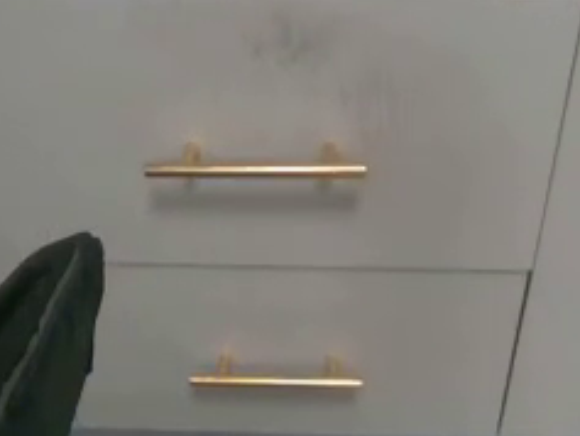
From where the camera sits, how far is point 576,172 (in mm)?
555

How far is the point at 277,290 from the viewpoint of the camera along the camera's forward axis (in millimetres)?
659

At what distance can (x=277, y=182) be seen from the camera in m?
0.589

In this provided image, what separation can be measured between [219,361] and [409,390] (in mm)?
175

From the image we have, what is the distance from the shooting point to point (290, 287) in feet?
2.151

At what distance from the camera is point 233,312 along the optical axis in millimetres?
682

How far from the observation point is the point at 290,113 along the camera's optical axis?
0.552 meters

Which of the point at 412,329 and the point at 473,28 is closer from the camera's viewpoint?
the point at 473,28

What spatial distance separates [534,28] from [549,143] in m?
0.086

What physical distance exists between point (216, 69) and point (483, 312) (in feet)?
0.958

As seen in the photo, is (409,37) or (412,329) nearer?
(409,37)

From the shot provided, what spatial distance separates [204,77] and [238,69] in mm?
24

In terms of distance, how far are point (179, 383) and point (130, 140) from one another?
10.62 inches

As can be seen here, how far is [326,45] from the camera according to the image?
0.516m

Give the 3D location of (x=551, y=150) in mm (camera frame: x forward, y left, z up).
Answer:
(546, -181, 46)

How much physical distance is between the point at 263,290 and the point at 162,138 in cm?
15.8

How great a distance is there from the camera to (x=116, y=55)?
1.768ft

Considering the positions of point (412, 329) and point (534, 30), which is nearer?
point (534, 30)

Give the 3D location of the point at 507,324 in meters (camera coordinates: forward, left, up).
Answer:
(0.656, -0.182, -0.089)

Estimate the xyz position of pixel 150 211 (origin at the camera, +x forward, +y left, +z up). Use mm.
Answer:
(620, 104, 3)

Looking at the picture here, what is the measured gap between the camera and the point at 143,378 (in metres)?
0.752
